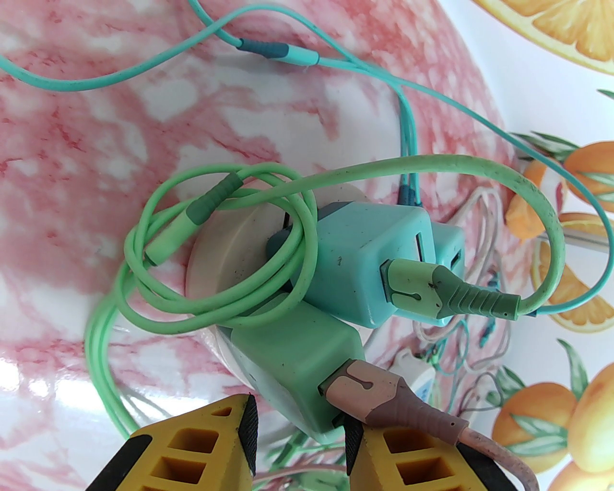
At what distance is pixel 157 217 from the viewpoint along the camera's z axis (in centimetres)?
10.8

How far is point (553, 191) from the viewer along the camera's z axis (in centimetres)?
37.0

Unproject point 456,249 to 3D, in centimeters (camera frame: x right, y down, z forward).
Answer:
(5.8, 0.1, 10.8)

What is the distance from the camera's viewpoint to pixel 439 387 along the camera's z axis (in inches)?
13.70

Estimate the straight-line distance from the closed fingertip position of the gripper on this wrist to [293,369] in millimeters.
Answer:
21

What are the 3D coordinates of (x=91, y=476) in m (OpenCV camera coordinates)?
(-0.107, 0.119, 0.104)

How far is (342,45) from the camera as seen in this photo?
6.19 inches

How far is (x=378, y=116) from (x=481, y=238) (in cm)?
23.6

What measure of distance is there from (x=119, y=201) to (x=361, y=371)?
100 mm

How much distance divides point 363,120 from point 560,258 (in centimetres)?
15.0

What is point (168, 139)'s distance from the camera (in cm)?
11.3

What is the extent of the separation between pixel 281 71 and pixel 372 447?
0.15 metres

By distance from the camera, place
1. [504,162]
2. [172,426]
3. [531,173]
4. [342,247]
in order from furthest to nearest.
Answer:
[531,173], [504,162], [342,247], [172,426]

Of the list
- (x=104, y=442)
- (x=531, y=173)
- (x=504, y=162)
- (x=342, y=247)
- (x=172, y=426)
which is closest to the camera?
(x=172, y=426)

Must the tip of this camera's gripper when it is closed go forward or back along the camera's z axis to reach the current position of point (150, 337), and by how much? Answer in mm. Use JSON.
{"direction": "forward", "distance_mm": 30}

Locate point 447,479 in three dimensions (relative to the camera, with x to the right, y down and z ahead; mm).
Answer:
(29, 46, 45)

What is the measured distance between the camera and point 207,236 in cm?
12.0

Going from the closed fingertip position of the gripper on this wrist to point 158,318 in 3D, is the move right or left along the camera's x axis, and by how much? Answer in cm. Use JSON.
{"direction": "left", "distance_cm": 5.3}

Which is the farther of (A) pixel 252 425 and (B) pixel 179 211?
(B) pixel 179 211

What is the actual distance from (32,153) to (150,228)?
0.06 m

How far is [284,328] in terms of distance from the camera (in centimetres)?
9.1

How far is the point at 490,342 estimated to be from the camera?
48.0cm

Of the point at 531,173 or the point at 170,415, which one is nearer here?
the point at 170,415

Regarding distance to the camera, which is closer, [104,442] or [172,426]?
[172,426]

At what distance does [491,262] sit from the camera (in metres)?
0.38

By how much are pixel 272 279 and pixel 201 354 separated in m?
0.07

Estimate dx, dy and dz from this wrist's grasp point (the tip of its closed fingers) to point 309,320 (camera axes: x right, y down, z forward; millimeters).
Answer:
(8, -25, 0)
